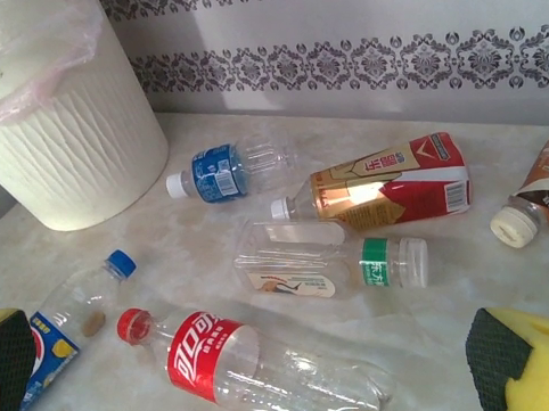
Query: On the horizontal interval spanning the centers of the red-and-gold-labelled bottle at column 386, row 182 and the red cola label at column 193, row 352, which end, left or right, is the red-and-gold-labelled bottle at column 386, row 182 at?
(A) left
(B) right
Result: (B) right
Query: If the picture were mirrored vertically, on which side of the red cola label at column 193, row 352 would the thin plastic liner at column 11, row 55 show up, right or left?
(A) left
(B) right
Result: (A) left
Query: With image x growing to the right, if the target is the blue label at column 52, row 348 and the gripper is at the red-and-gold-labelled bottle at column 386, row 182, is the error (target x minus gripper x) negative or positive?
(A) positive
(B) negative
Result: (B) negative
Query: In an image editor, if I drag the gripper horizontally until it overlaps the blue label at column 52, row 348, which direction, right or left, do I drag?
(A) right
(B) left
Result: (B) left
